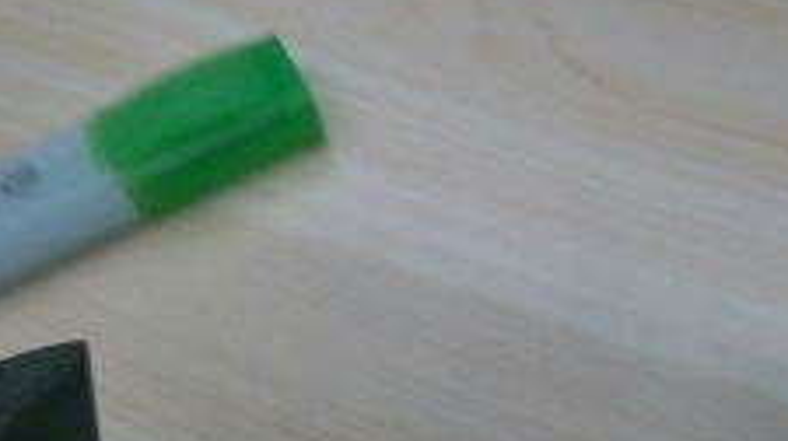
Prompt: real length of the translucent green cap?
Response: About 40 mm

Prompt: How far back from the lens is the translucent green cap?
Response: About 143 mm

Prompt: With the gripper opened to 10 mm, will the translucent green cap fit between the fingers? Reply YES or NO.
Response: NO

